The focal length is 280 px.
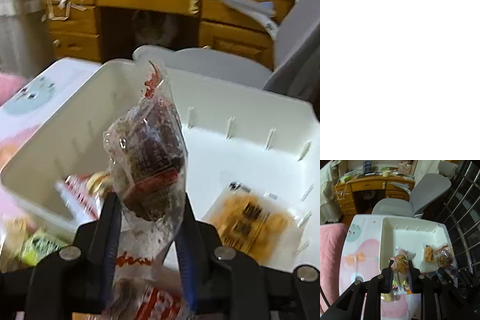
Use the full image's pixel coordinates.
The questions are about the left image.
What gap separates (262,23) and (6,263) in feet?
3.216

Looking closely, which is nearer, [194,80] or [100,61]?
[194,80]

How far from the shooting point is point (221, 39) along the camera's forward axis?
1008 millimetres

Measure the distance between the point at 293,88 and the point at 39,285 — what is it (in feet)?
1.970

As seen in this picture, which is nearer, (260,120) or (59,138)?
(59,138)

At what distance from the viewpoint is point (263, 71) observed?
860mm

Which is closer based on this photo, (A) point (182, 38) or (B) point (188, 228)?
(B) point (188, 228)

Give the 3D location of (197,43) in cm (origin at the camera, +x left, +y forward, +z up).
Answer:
(-21.2, 142.2, 63.7)

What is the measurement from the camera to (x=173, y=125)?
101 millimetres

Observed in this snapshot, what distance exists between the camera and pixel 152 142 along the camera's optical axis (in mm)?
99

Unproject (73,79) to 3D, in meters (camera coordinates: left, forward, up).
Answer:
(0.166, 0.498, 0.153)

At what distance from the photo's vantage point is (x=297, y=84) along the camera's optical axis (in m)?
0.535

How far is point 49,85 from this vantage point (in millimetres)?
488

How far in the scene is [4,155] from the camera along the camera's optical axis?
37.1 centimetres

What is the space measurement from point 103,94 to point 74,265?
0.333 metres

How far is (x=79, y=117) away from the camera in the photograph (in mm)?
340

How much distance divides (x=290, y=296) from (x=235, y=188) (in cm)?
22.6
